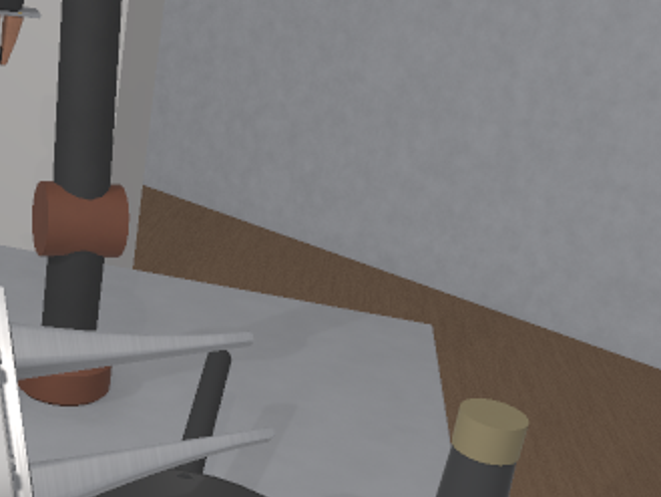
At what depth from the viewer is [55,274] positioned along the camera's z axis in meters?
0.843

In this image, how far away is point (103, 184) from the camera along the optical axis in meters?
0.835

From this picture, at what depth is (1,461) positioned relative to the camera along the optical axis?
284 millimetres

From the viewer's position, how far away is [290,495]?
0.790m
